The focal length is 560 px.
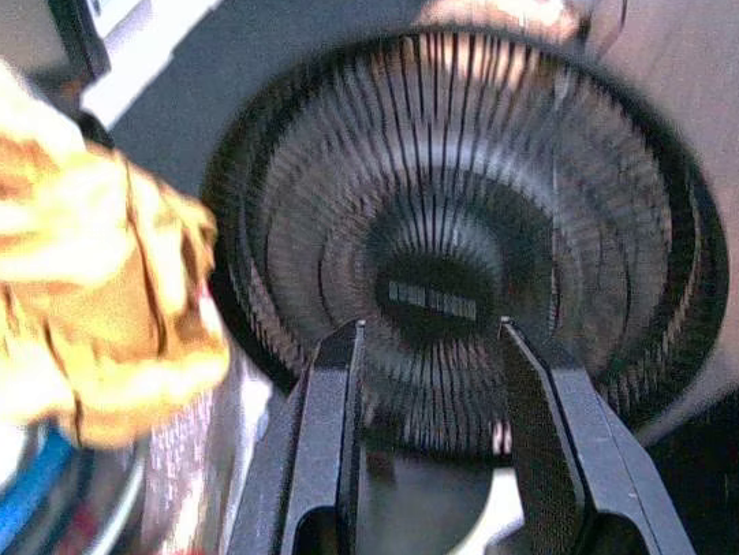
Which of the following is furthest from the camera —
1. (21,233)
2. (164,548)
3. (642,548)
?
(164,548)

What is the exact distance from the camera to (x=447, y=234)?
328 mm

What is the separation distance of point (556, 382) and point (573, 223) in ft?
0.797

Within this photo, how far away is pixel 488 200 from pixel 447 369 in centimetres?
11.8

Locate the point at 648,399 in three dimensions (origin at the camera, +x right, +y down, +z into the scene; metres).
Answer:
(0.158, 0.069, 0.311)

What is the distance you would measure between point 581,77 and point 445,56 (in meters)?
0.070

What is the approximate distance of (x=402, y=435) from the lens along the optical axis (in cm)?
38.9

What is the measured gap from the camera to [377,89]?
306mm

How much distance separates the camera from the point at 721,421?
0.289 meters

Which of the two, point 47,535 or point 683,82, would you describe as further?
point 683,82

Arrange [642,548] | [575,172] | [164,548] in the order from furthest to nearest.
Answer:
[164,548] → [575,172] → [642,548]

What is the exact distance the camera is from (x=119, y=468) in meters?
0.407

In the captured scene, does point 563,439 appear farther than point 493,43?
No

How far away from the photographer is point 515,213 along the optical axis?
314 millimetres

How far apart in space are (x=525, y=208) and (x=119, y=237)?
0.690 ft

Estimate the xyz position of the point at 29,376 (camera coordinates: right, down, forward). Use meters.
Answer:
(-0.136, 0.040, 0.224)

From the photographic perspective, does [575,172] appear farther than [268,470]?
Yes

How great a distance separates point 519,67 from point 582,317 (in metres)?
0.147

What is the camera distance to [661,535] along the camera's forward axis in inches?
2.52

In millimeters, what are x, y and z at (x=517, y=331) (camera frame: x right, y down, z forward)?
(28, 10, 104)

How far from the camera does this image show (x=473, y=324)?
347mm

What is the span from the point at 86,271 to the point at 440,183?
0.190 meters

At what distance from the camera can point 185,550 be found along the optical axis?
51.5cm
